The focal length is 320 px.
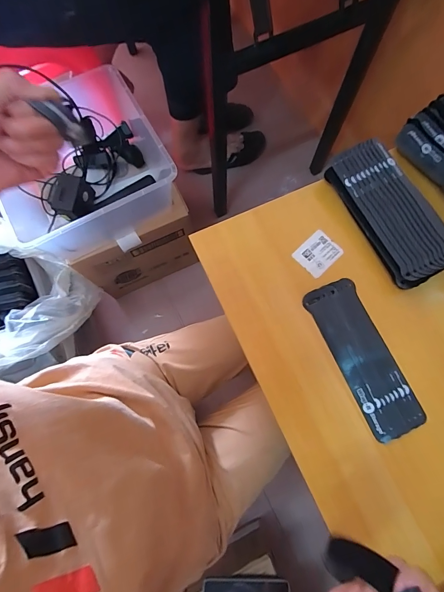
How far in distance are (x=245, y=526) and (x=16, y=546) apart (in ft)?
2.483

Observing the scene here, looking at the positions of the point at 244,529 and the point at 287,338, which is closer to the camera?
the point at 287,338

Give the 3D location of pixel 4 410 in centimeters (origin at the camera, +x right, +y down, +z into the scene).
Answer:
(-15.1, 7.9, 22.6)

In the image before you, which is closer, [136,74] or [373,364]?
[373,364]

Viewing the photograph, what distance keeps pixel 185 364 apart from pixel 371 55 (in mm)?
752

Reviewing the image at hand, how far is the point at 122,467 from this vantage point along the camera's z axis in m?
0.284

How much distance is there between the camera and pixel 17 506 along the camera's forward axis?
195 millimetres

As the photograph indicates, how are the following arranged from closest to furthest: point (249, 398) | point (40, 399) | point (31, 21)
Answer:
point (40, 399) < point (249, 398) < point (31, 21)

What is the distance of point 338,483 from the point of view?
36.4 cm

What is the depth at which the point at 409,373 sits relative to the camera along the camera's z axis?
40.5cm

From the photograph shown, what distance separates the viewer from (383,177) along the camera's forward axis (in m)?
0.427

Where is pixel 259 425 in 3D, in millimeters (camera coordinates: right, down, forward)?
(55, 185, 457)

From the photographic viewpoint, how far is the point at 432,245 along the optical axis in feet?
1.327

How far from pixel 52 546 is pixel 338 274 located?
399 millimetres

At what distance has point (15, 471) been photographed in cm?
20.8

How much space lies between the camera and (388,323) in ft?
1.373

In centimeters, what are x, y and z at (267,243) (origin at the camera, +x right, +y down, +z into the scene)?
(6.6, -7.5, 44.6)

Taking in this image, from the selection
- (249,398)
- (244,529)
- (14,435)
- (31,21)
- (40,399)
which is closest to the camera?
(14,435)

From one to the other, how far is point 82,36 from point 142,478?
0.757 metres

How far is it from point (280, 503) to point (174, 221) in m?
0.732

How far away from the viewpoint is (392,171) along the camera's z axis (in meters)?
0.428

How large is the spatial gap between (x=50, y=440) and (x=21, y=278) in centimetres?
60.2

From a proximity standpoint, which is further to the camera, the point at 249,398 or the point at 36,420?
the point at 249,398
